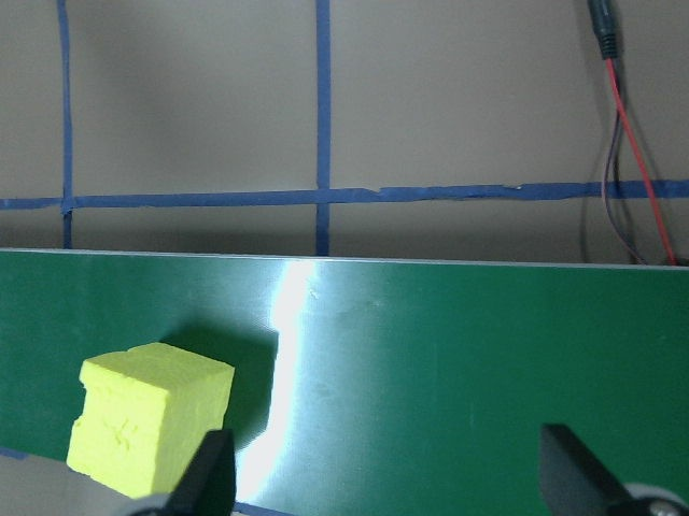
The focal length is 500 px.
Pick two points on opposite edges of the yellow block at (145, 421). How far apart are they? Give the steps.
True span ≈ 8.7 cm
Endpoints: (125, 495), (166, 344)
Span in pixels = √((166 − 125)² + (495 − 344)²) = 156 px
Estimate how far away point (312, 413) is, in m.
0.283
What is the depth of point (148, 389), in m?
0.246
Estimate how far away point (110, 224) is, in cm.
42.3
